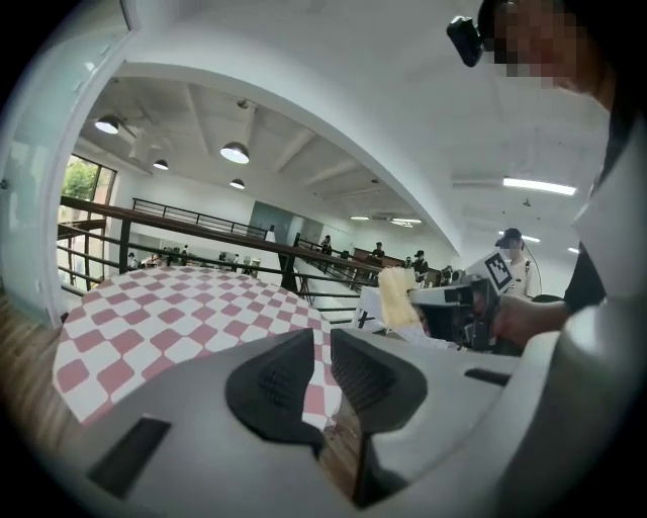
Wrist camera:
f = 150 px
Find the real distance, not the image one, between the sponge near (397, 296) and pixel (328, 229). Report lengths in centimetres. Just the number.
655.6
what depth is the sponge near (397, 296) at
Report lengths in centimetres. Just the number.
21.4
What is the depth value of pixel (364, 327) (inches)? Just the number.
85.0
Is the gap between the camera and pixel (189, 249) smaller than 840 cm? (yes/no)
Yes.
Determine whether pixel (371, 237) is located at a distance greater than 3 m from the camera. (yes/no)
Yes.
